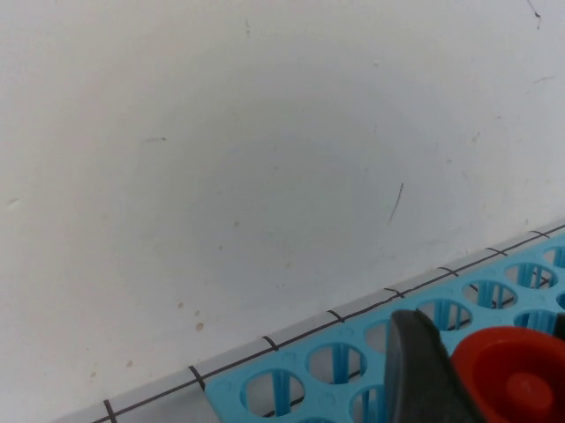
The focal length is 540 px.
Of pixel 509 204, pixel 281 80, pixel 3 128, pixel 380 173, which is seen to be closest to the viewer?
pixel 3 128

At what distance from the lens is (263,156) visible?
0.323m

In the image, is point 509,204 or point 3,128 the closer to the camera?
point 3,128

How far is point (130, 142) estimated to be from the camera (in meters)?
0.280

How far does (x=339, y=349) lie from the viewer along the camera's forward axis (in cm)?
32.4

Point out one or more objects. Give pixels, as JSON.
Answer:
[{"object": "red cap", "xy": [516, 378]}]

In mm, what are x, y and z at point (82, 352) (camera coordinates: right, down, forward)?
(-122, 81, 326)

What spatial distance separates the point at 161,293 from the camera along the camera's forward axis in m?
0.333

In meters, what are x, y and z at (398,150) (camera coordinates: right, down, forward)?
(0.081, -0.049, 0.382)

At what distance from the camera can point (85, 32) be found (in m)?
0.254

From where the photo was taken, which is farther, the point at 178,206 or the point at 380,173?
the point at 380,173

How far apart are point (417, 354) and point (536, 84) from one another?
1.357 ft

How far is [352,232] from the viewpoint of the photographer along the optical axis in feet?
1.269

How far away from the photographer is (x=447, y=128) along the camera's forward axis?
402 mm

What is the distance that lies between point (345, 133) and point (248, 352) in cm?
16.3

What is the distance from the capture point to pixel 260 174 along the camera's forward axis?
326 millimetres

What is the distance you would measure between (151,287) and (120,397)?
0.239 feet

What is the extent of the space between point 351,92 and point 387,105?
3.4cm
